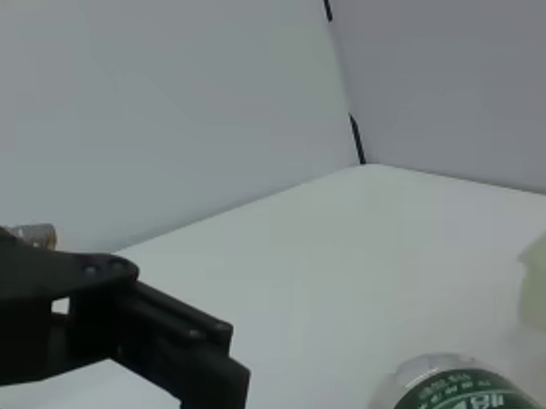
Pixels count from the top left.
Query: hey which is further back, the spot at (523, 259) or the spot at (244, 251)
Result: The spot at (244, 251).
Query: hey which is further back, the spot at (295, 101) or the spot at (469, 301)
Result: The spot at (295, 101).
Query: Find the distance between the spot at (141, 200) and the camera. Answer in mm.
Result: 913 millimetres.
